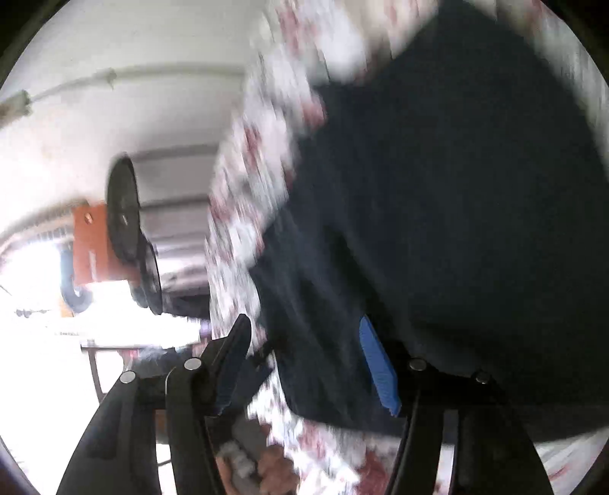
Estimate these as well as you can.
Depth comparison between the point at column 433, row 281 and the point at column 275, row 75: which is farther?
The point at column 275, row 75

Locate a dark round disc and estimate the distance from the camera (mm). Don't guess: give 'skip' if it isn't shown.
column 121, row 209, 508 mm

